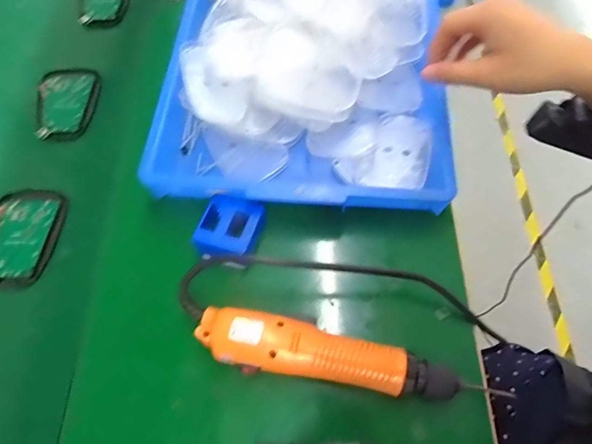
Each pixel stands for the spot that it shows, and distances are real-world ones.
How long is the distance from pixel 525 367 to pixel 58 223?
547mm

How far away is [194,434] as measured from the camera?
423 millimetres

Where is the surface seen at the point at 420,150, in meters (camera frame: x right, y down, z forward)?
(0.125, -0.072, 0.378)

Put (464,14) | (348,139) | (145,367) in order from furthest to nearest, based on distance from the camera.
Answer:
(145,367)
(348,139)
(464,14)

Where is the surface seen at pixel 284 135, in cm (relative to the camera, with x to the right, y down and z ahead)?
(-1.1, -8.9, 40.0)

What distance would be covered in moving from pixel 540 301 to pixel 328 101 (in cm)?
111.5

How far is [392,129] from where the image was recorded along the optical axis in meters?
0.398

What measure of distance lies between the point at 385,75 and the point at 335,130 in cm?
9.0

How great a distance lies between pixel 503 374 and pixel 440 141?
0.295 meters

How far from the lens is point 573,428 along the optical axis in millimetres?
364

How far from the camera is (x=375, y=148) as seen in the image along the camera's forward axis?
391mm

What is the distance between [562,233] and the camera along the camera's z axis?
106.9 cm

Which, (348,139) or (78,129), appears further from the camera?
(78,129)

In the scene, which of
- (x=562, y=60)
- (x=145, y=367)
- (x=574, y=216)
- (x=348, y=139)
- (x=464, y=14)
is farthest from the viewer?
(x=574, y=216)

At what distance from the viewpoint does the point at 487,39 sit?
0.930 feet

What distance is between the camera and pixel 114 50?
545mm

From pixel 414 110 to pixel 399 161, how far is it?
0.063m

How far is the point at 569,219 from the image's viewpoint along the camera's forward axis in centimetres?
104.5

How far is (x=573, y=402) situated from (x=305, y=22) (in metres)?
0.482

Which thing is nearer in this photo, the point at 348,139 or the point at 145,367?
the point at 348,139

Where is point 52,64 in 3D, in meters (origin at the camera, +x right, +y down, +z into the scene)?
(-0.317, -0.206, 0.518)

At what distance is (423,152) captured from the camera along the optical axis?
0.376 metres

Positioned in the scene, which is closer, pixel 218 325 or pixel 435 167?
pixel 218 325
